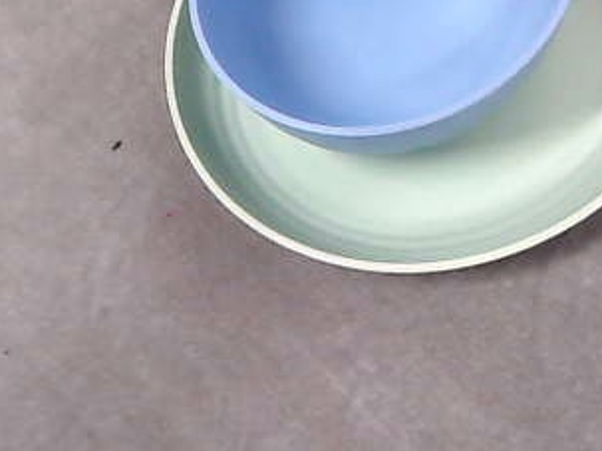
Input: What's the camera depth reading for the plate at (565, 142)? Roughly is fine. Spell it out.
Output: Thirty-four centimetres
Input: What depth does the camera see the point at (72, 432) at? Roughly is fine. Spell it out.
Output: Thirty-four centimetres
Input: The point at (263, 60) is how far from the camera? Roughly is fine. Spell it out.
Output: Thirty-five centimetres
Input: How far apart, point to point, are the point at (72, 432) and the plate at (565, 142)? Roughly is fine. Spell it out.
Output: Twenty-two centimetres
Input: What's the distance from my viewpoint to the point at (165, 281)? Roughly is fine. Spell it out.
Output: Thirty-six centimetres
Input: Let me know the depth of the point at (392, 408). Roughly is fine. Spell it out.
Output: Thirty-two centimetres
